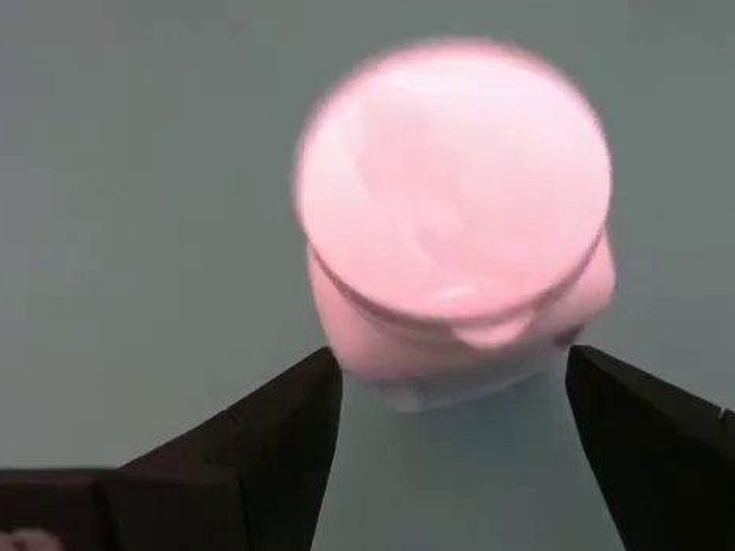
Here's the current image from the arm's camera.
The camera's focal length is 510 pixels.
| 3D distance between pixel <623, 484> and pixel <484, 231> | 5.0 cm |
| nearest to cam (pixel <364, 531>|pixel <623, 484>) | pixel <623, 484> |
| nearer to lens (pixel <225, 258> / pixel <269, 476>) | pixel <269, 476> |
| 3D dist pixel <225, 258> to pixel <269, 476> | 9.3 cm |
| 3D distance between pixel <478, 106> and pixel <364, 531> | 9.8 cm |
| pixel <657, 497> depth from viewpoint | 7.1 cm |
| estimated depth of pixel <478, 106> | 7.0 cm |
| distance camera to pixel <484, 231> | 6.7 cm |
